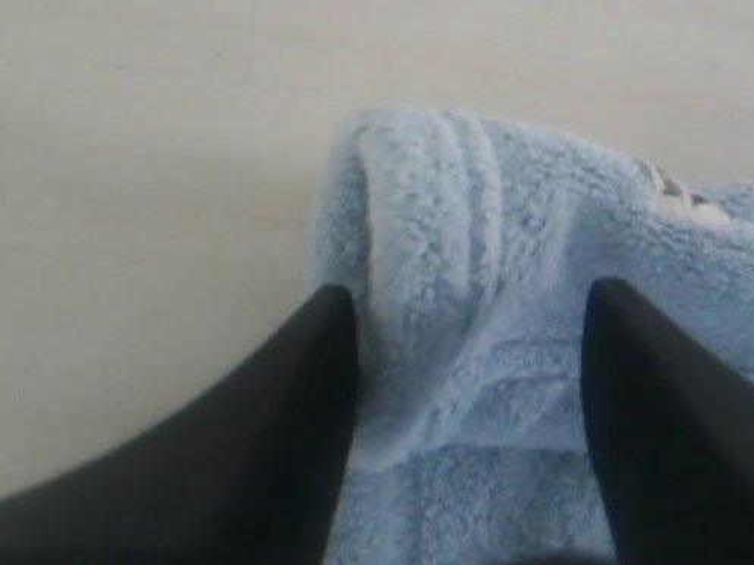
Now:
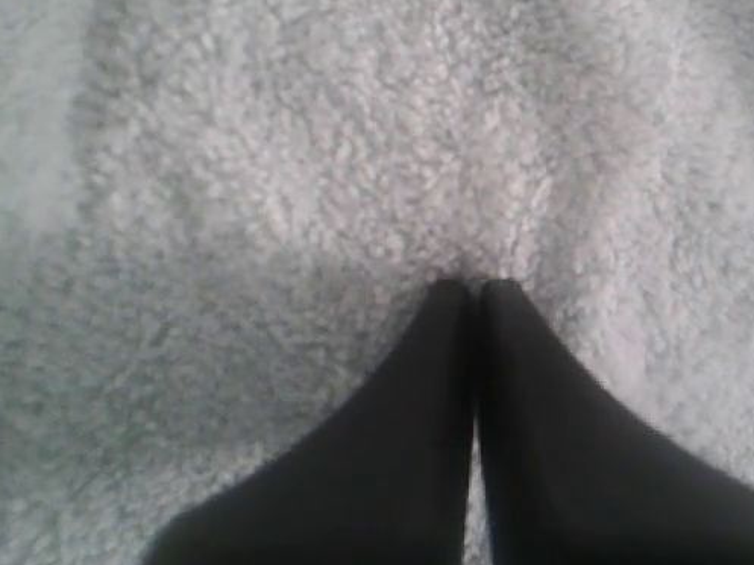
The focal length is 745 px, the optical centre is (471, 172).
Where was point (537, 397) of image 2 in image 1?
on the gripper
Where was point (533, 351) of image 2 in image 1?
on the gripper
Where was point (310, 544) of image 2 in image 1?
on the gripper
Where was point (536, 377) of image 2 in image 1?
on the gripper
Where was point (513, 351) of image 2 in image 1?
on the gripper
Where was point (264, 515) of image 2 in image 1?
on the gripper
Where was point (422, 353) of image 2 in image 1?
on the gripper
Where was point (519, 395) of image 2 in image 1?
on the gripper
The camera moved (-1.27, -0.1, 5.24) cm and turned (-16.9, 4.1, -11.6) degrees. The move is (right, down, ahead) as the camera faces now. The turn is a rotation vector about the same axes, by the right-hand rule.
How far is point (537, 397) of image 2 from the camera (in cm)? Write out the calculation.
In image 1: it moves with the camera, so can't triangulate
Depth ≈ 8.1 cm
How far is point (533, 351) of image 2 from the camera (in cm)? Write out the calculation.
In image 1: it moves with the camera, so can't triangulate
Depth ≈ 9.2 cm
